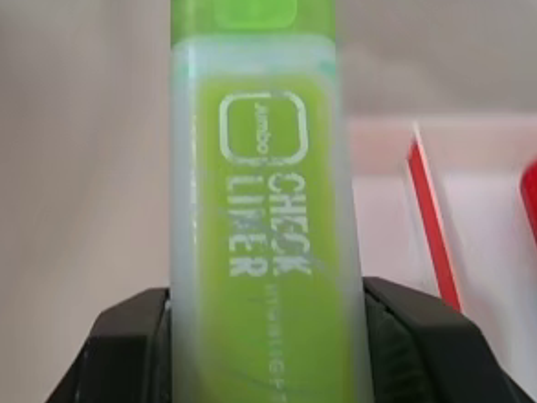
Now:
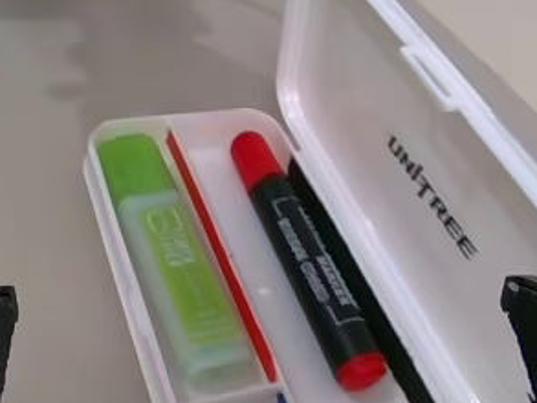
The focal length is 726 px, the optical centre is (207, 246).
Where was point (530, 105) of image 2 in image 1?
out of view
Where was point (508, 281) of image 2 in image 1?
on the gripper
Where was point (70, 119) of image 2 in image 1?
hidden
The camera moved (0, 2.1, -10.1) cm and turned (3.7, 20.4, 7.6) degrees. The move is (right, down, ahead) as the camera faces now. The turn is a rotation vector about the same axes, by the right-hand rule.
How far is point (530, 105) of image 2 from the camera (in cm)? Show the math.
In image 1: out of view, so can't triangulate
Depth ≈ 41.4 cm
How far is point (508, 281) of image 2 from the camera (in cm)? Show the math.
In image 1: it moves with the camera, so can't triangulate
Depth ≈ 10.5 cm
